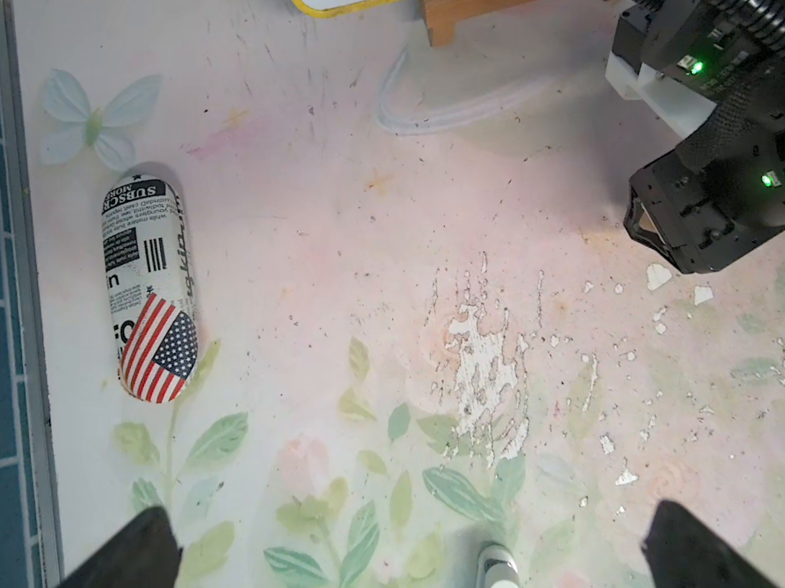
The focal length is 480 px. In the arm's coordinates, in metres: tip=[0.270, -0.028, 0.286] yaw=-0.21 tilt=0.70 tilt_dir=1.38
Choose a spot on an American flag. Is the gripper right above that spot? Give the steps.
American flag: pixel (159, 354)
Where the gripper would land: (417, 395)
Error right in the picture ≈ -0.183 m
Error up in the picture ≈ 0.029 m
Picture right, in the arm's axes = (cos(yaw), sin(yaw)) = (cos(-0.21), sin(-0.21)) = (0.978, -0.208)
Picture up, in the arm's axes = (-sin(yaw), cos(yaw)) = (0.208, 0.978)
Move = error right × picture right + error up × picture up = -0.183 × (0.978, -0.208) + 0.029 × (0.208, 0.978) = (-0.173, 0.066) m
Goal = tip + move = (0.270, -0.028) + (-0.173, 0.066) = (0.097, 0.038) m
Length of the move = √((-0.173)² + 0.066²) = 0.185 m
Lined up (within 0.02 m)? 0.185 ≥ 0.02, so no
